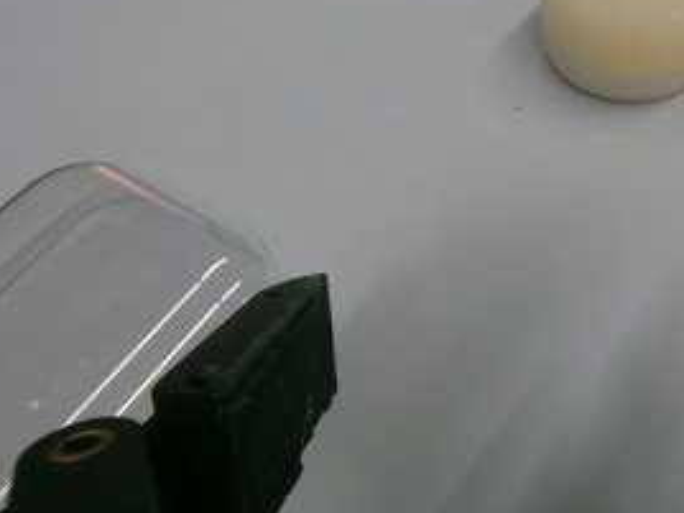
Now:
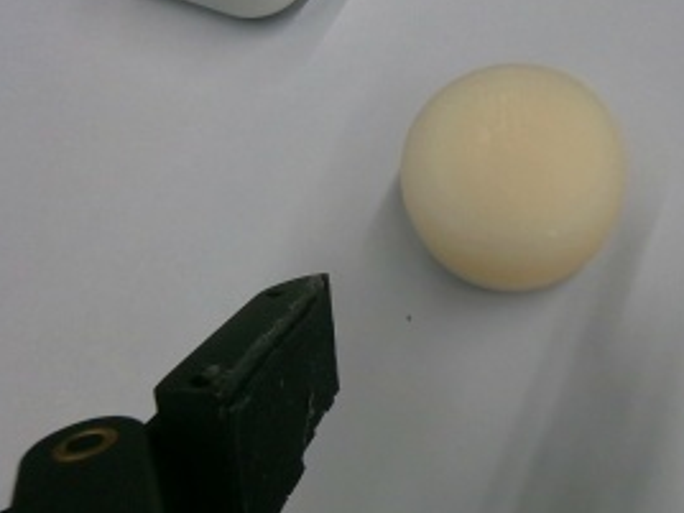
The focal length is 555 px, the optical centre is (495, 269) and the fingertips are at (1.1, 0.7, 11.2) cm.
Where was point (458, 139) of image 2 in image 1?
out of view
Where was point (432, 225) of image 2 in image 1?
[556, 9]
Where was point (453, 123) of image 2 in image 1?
out of view
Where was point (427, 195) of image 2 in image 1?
out of view
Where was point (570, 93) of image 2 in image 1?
out of view
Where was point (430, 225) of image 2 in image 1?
[554, 11]
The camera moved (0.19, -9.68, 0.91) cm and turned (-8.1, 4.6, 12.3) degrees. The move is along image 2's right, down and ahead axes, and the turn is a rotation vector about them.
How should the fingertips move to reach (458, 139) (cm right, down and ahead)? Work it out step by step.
Match in image 1: out of view, so can't triangulate
Depth by eye ≈ 15.3 cm
Right of the camera = (x - centre x) * depth / focal length = (458 - 495) * 15.3 / 555 = -1.0 cm
Down from the camera = (y - centre y) * depth / focal length = (139 - 269) * 15.3 / 555 = -3.6 cm
From the fingertips = (right, down, depth) - fingertips = (-1.0, -3.6, 15.3) - (1.1, 0.7, 11.2) = (-2.1, -4.3, 4.1) cm
Between the fingers? no
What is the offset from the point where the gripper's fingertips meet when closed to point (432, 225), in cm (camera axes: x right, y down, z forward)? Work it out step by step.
Match in image 1: (556, 9)
Lens distortion: small
Corrected for the turn = (556, 9) rotated by (8.1, -4.6, -12.3) degrees = (445, -96)
Disparity in y = -96 - 225 = -321 px
Pixels from centre = -96 - 269 = -365 px
Depth = (focal length * move down - pixels from centre * move ahead) / disparity = (555 * (-9.68) - (-365) * 0.91) / (-321) = (-5372.4 - (-332.15)) / (-321) = -5040.25 / (-321) = 15.7 cm
Right of the camera = (x - centre x) * depth / focal length = (432 - 495) * 15.7 / 555 = -1.8 cm
Down from the camera = (y - centre y) * depth / focal length = (225 - 269) * 15.7 / 555 = -1.2 cm
From the fingertips = (right, down, depth) - fingertips = (-1.8, -1.2, 15.7) - (1.1, 0.7, 11.2) = (-2.9, -1.9, 4.5) cm
Between the fingers? no
